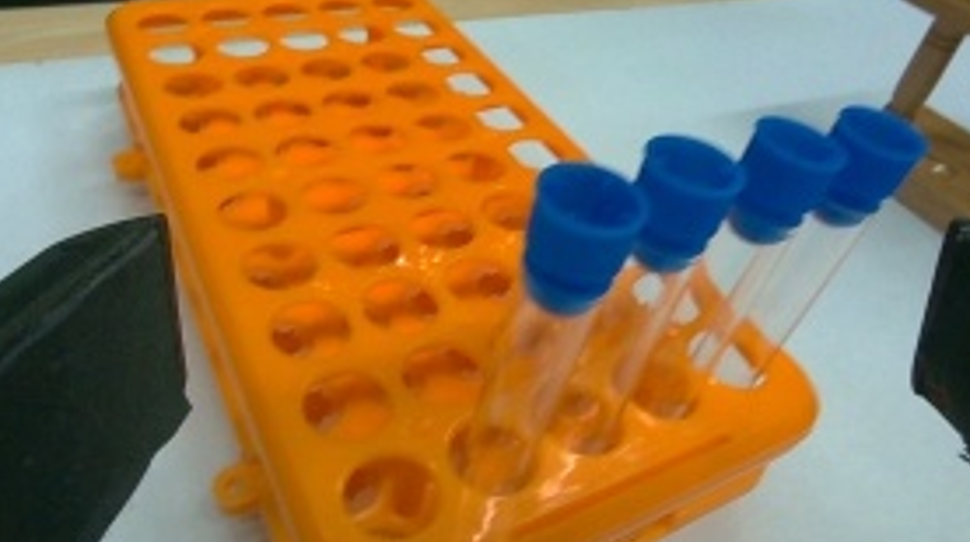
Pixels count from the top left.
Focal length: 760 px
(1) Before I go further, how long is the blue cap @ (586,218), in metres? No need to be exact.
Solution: The estimate for the length of the blue cap @ (586,218) is 0.02 m.
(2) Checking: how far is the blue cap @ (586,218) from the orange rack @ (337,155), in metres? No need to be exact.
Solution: The actual distance between the blue cap @ (586,218) and the orange rack @ (337,155) is close to 0.13 m.
